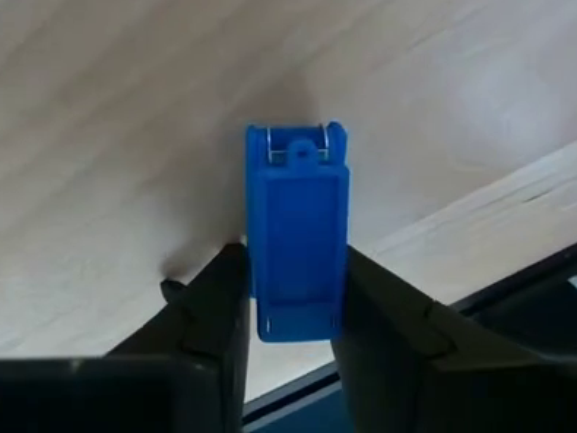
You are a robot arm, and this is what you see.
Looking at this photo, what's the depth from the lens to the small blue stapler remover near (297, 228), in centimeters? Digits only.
8.2

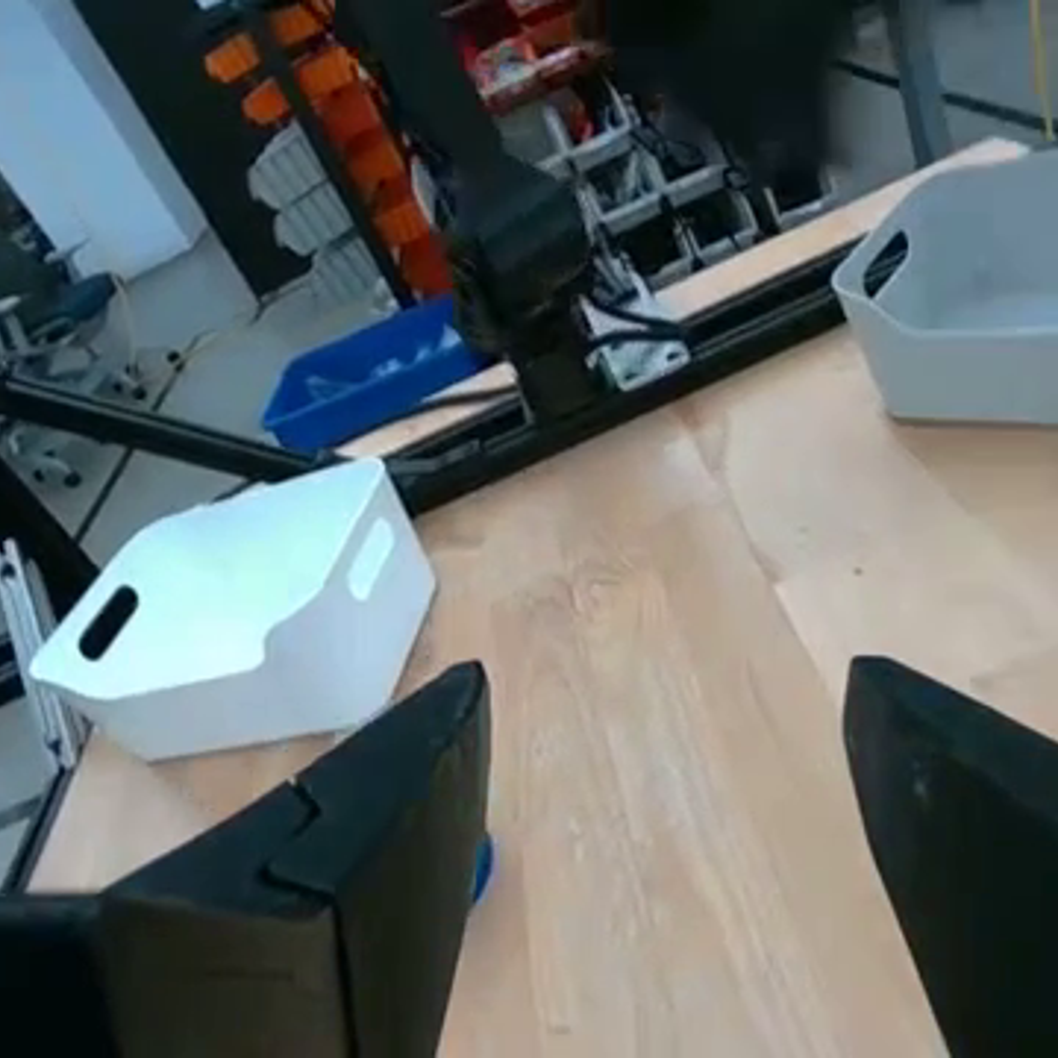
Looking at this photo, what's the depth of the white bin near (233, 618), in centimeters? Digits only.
59.0

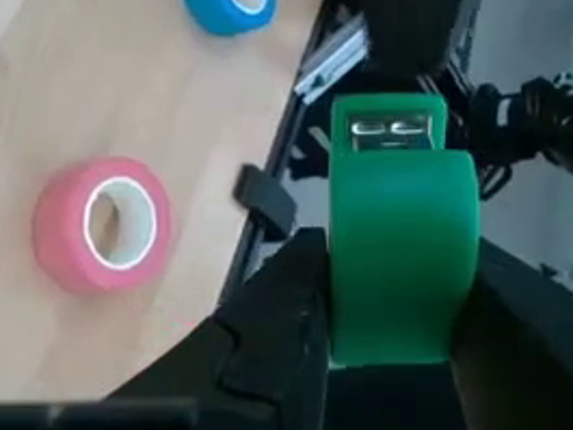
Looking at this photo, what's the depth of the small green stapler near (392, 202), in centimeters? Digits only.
8.6

